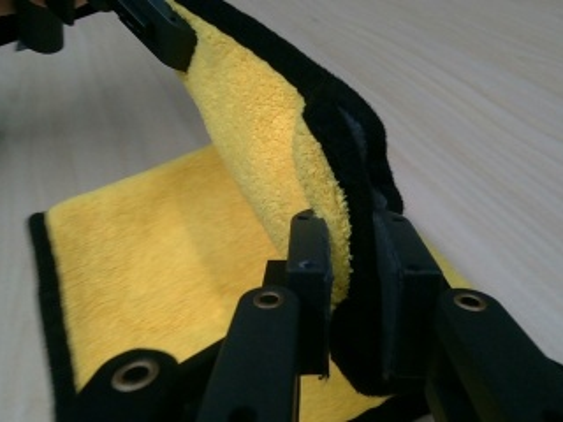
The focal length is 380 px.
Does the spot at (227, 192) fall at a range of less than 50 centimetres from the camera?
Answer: yes
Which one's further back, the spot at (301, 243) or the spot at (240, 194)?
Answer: the spot at (240, 194)
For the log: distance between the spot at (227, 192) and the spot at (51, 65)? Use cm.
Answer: 30.2 centimetres
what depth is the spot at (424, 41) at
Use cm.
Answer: 30.5 centimetres
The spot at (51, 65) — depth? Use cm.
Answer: 40.6 centimetres
